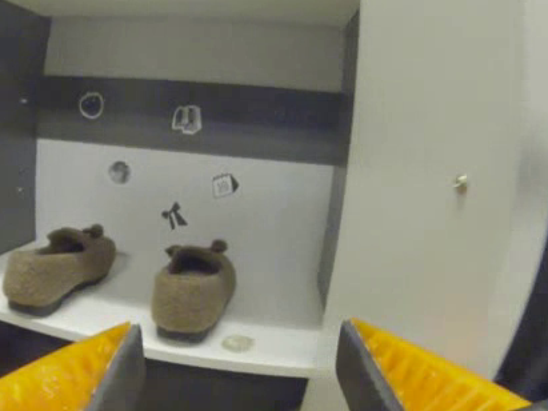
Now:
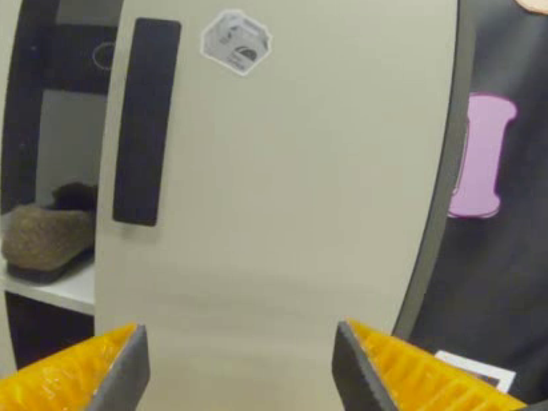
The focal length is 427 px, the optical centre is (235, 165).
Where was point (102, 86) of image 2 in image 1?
[90, 133]
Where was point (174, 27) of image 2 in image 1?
moved
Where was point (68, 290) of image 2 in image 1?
[60, 320]
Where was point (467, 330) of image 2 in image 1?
hidden
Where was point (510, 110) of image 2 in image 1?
hidden
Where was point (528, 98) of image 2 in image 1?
hidden
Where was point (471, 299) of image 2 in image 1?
hidden
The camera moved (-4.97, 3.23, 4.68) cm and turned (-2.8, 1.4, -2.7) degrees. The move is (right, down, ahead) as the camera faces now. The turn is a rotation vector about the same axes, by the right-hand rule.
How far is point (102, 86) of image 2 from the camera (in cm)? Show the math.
Same point in image 1: (90, 133)
Lens distortion: too large to triangulate
Estimated depth ≈ 61.8 cm
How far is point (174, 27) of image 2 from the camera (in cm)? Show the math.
Same point in image 1: it moved, so can't triangulate
Estimated depth ≈ 24.5 cm
